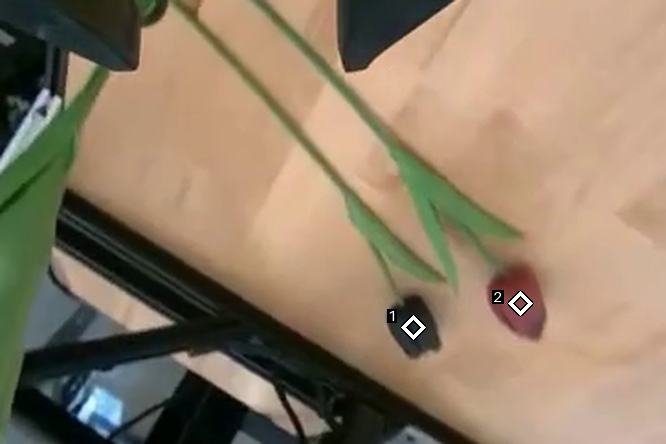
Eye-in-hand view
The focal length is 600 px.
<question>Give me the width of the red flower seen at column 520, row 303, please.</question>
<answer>roughly 1.3 inches</answer>
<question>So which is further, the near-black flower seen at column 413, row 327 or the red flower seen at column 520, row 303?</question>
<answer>the near-black flower</answer>
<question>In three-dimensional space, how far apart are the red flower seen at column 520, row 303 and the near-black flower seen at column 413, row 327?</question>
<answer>roughly 3.6 inches</answer>
